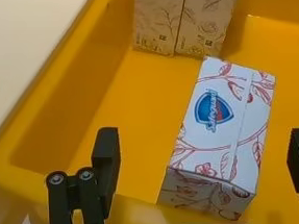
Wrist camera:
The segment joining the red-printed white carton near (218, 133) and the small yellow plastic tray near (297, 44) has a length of 20.6 centimetres.
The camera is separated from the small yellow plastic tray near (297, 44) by 34.7 centimetres.
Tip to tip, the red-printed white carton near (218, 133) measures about 6.5 centimetres.
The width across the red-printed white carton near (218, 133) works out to 3.4 centimetres.
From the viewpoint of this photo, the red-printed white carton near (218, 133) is 16.4 centimetres away.
